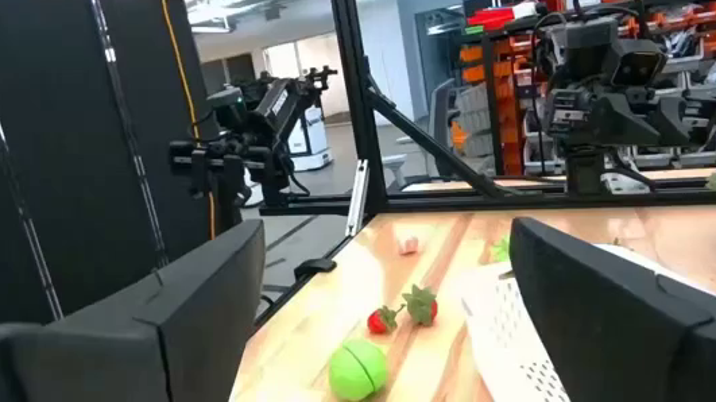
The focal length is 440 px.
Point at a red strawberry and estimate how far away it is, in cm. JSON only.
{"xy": [383, 319], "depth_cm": 45.4}
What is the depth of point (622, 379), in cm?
6.8
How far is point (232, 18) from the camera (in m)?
4.646
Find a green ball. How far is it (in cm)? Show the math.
Location: (359, 362)
Opposite edges: (329, 370), (386, 370)
Apparent size = 386 - 329 = 57 px
Real size ≈ 4.8 cm
Depth = focal length × real size / apparent size = 440 × 4.8 / 57 = 37.1 cm
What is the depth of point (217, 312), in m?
0.077
